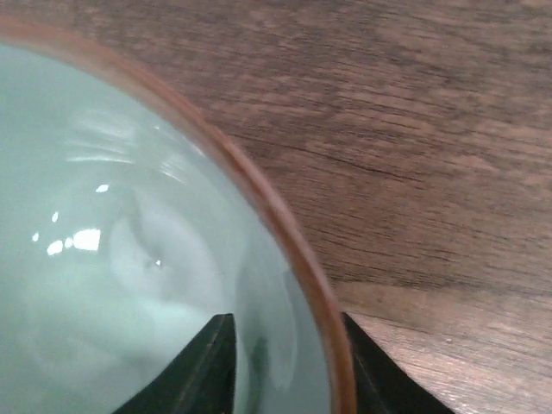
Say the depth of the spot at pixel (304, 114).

The depth is 4.1 inches.

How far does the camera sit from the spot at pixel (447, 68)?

3.5 inches or so.

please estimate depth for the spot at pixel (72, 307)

5.7 inches, roughly.

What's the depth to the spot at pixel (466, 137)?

Close to 3.6 inches.

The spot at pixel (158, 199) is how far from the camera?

Roughly 4.7 inches from the viewpoint.

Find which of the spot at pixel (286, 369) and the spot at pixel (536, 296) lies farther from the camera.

The spot at pixel (286, 369), by depth.

